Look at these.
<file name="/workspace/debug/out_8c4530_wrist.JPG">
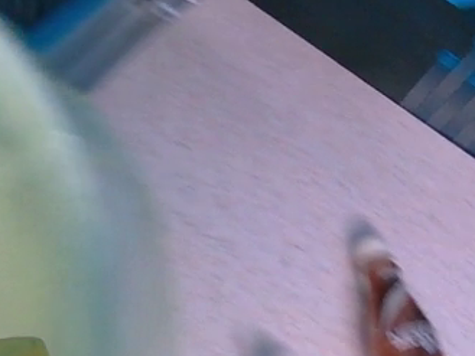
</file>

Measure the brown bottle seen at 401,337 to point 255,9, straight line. It's about 38.1cm.
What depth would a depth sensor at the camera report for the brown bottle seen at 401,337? Looks like 41.9cm.
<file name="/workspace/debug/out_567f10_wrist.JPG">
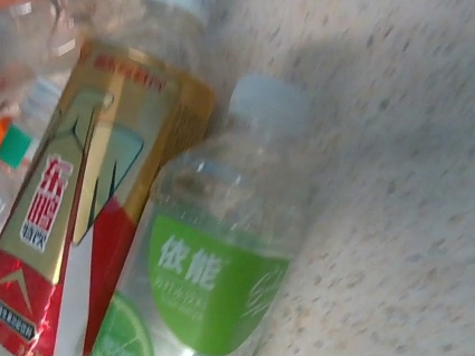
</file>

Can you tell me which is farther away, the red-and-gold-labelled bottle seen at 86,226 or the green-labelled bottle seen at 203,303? It's the red-and-gold-labelled bottle.
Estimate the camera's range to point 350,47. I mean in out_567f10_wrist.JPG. Looks like 20.9cm.
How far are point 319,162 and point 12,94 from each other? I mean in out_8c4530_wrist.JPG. 40.5cm
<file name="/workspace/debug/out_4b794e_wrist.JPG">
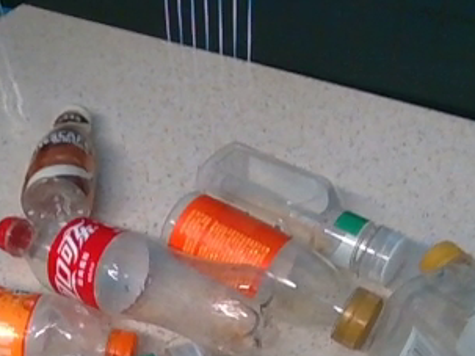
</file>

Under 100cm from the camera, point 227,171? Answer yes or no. Yes
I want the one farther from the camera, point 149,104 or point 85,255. Looks like point 149,104.
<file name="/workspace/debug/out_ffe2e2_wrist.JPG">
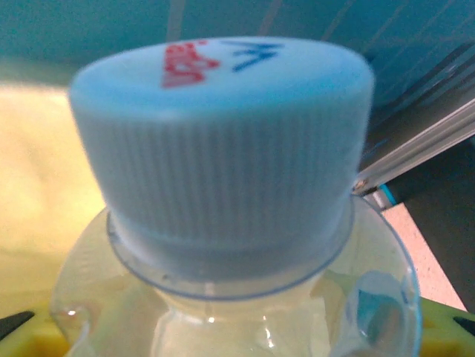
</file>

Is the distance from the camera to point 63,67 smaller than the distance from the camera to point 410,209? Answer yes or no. Yes
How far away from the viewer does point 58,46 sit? Somewhere near 8.8cm.
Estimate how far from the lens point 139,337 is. Around 7.1cm.
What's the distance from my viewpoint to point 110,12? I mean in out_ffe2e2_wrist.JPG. It's roughly 8.5cm from the lens.
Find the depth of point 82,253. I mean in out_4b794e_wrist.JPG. The camera is 41.0cm from point 82,253.
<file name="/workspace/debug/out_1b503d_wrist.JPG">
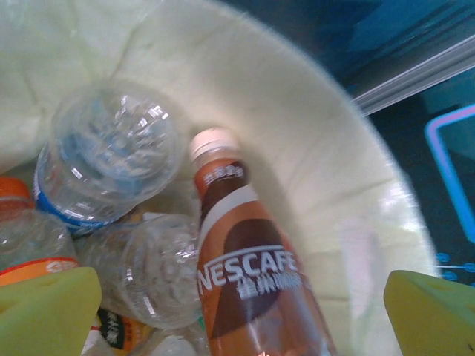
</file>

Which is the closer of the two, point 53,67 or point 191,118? Point 53,67 is the nearer one.
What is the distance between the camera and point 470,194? 47.3cm, roughly.
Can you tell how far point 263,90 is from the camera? Somewhere near 15.9cm.
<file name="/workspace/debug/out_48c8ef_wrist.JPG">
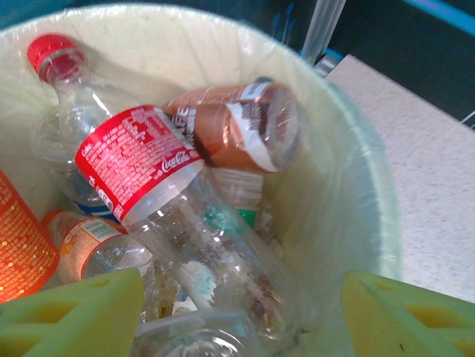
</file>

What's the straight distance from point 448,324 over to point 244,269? Looks like 10.9cm.
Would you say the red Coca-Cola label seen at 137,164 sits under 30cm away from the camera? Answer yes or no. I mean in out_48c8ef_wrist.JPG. Yes
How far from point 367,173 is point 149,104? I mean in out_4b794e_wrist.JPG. Somewhere around 24.1cm.
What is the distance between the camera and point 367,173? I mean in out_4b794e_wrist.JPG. Approximately 56.5cm.
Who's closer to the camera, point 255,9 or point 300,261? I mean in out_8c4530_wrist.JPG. Going with point 300,261.
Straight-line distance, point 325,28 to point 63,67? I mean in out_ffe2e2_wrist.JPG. Just about 10.9cm.
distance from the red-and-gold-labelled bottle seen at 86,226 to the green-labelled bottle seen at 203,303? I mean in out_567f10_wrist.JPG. The distance is about 6.0cm.
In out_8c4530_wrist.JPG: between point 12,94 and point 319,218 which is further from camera Point 319,218 is farther.
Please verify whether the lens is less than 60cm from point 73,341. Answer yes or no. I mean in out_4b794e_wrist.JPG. Yes
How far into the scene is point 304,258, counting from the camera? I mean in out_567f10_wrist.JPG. Depth: 19.7cm.
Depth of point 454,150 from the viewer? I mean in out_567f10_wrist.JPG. It's roughly 18.0cm from the lens.
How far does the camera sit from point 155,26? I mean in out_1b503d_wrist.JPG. Looks like 11.7cm.
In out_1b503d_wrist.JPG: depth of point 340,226 19.3cm.
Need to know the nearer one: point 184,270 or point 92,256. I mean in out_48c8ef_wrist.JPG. Point 184,270, it seems.
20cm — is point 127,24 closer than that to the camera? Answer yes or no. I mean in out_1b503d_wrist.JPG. Yes
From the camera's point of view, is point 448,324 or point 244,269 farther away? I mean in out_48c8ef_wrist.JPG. Point 244,269 is more distant.
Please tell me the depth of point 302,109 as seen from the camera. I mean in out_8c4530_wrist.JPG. It's roughly 56.8cm from the lens.
